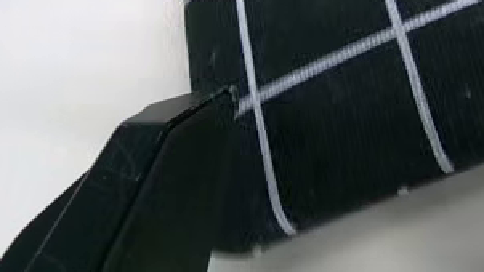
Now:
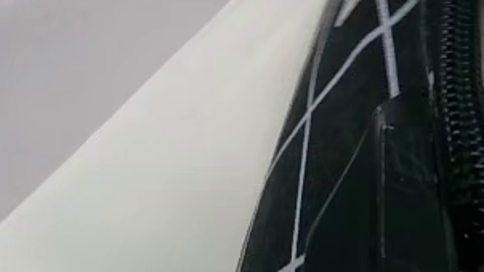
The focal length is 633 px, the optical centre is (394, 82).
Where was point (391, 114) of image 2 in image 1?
on the gripper
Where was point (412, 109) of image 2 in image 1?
on the gripper
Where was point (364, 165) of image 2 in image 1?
on the gripper
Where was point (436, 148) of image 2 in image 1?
on the gripper
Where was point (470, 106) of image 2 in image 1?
on the gripper
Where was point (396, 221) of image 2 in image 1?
on the gripper
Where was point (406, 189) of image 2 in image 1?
on the gripper
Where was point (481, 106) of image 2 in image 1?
on the gripper
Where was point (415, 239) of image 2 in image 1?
on the gripper
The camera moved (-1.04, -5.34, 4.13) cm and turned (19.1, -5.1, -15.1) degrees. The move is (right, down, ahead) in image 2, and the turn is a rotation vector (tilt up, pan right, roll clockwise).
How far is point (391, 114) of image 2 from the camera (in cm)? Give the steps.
Match in image 1: it moves with the camera, so can't triangulate
Depth by eye ≈ 7.7 cm
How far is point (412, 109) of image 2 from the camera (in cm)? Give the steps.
Match in image 1: it moves with the camera, so can't triangulate
Depth by eye ≈ 7.9 cm
